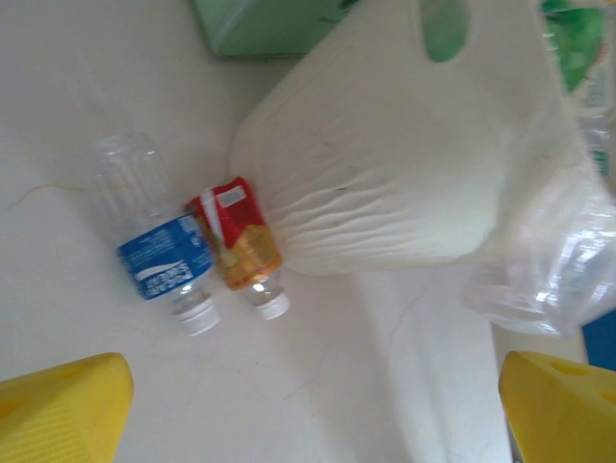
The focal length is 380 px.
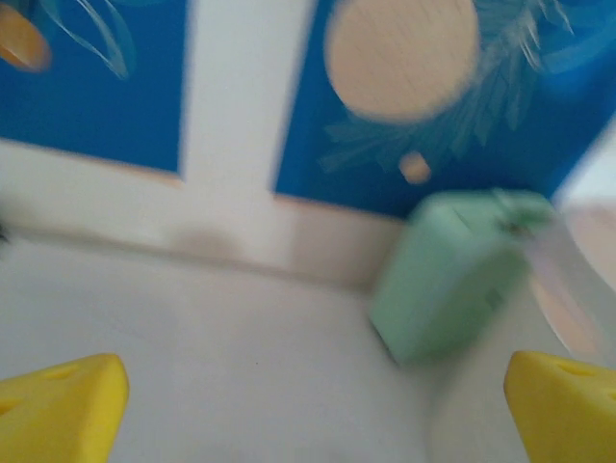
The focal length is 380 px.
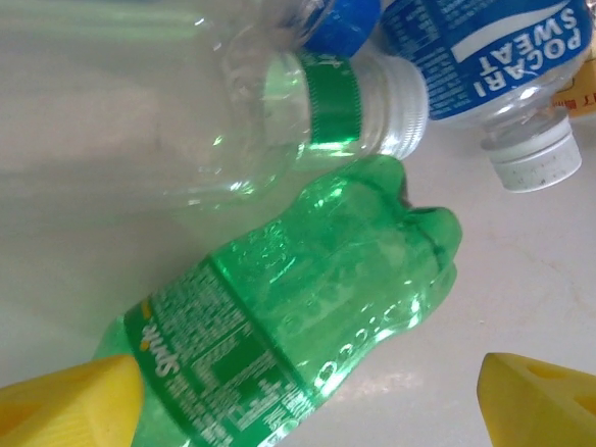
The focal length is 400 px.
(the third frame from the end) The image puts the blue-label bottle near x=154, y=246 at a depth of 27.3cm.
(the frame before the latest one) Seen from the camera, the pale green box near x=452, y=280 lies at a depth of 41.0cm.
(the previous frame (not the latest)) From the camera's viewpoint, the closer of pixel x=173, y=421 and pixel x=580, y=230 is pixel x=580, y=230.
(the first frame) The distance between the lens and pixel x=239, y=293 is 37.4cm.
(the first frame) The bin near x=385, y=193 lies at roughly 25.2cm from the camera.
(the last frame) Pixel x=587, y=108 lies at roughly 17.4cm from the camera.
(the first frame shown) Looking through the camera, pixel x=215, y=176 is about 38.4cm away.
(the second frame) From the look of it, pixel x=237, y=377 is 43.9cm from the camera.
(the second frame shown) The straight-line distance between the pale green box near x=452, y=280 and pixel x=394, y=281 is 9.4cm.
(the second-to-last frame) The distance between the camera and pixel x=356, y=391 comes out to 46.1cm.
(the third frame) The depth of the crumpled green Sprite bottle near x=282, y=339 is 10.8cm.
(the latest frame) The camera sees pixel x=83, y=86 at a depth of 14.1cm.
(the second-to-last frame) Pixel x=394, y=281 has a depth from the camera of 49.2cm.
